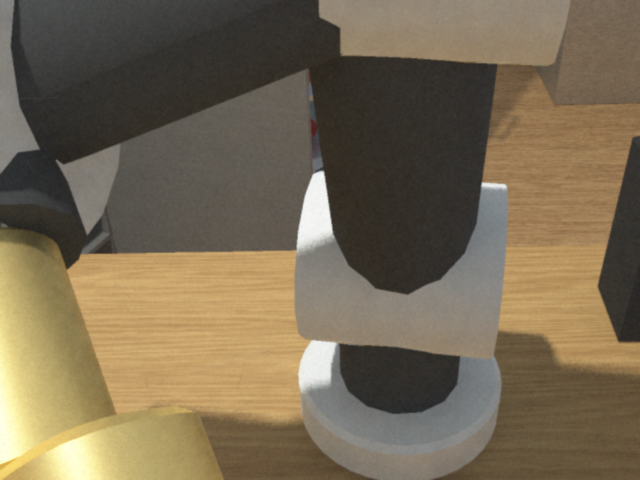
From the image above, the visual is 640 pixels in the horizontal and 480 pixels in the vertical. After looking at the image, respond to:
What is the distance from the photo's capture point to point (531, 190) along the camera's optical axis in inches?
79.15

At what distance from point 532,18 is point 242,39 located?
91mm

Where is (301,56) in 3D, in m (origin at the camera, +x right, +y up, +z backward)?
(-0.006, 0.063, -0.263)

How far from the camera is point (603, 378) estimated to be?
55.3 centimetres

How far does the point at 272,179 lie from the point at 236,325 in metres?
0.667

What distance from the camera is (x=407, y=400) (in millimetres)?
481

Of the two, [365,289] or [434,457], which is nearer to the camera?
[365,289]

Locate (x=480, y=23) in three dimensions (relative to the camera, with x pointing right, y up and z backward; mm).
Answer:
(50, 68, -241)

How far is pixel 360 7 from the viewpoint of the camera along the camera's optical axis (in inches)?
9.59

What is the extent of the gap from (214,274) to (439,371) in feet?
0.839

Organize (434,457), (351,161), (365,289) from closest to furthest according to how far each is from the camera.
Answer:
(351,161), (365,289), (434,457)

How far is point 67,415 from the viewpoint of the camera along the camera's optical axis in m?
0.222

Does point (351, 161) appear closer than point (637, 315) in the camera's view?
Yes

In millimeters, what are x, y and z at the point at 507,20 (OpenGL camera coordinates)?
(58, 68, -238)

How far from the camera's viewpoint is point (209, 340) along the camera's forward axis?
1.963 feet

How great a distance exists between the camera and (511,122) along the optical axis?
7.582ft

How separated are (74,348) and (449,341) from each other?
244 mm

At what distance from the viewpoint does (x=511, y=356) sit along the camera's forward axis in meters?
0.574

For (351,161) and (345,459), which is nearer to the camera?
(351,161)

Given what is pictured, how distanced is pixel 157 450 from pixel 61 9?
0.451 ft

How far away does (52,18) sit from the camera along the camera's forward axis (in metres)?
0.240

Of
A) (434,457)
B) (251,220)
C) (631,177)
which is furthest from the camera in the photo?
(251,220)

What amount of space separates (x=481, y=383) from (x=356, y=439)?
0.094 metres
